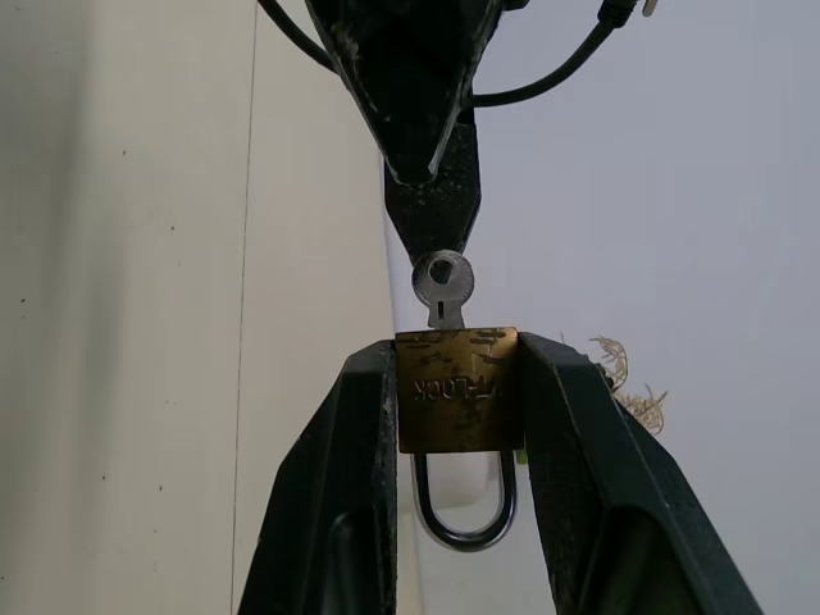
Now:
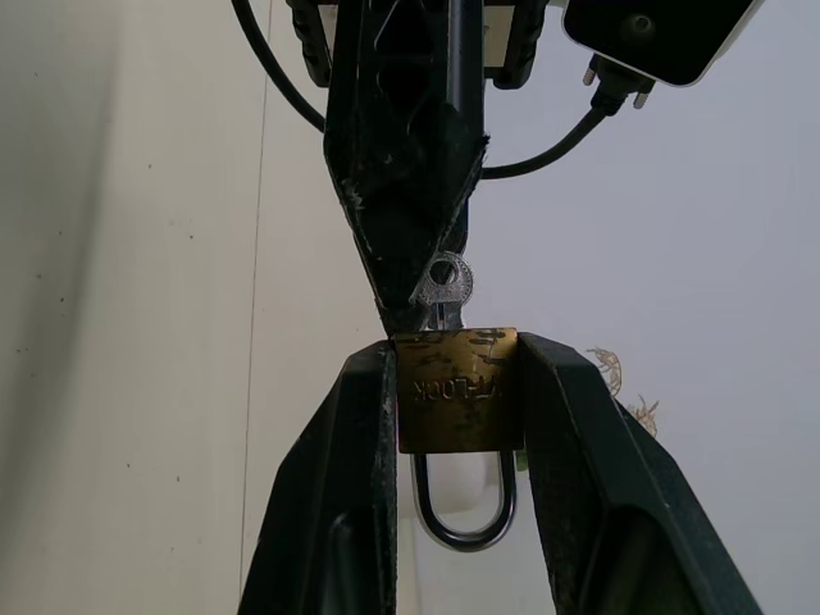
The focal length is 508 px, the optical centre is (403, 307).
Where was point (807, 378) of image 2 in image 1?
[817, 368]
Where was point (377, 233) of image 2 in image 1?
moved
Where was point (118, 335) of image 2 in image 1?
[101, 330]
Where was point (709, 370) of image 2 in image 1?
[716, 360]
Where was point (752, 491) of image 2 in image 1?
[759, 482]
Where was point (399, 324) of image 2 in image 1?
moved
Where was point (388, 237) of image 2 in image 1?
moved
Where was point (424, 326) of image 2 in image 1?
moved
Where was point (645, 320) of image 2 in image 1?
[651, 309]
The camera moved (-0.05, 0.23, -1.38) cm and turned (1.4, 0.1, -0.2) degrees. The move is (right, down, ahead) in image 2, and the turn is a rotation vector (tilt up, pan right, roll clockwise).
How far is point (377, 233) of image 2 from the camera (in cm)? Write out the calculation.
In image 1: it moved, so can't triangulate
Estimated depth ≈ 9.2 cm
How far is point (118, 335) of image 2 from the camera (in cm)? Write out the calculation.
In image 1: (101, 330)
Lens distortion: small
With the camera's turn undone = (101, 330) rotated by (-1.4, -0.1, 0.2) degrees = (99, 341)
Disparity in x = 99 − 118 = -19 px
Pixels from centre = 99 − 403 = -304 px
Depth = (focal length × move right − pixels from centre × move ahead) / disparity = (508 × (-0.05) − (-304) × (-1.38)) / (-19) = (-25.4 − 419.52) / (-19) = -444.92 / (-19) = 23.4 cm
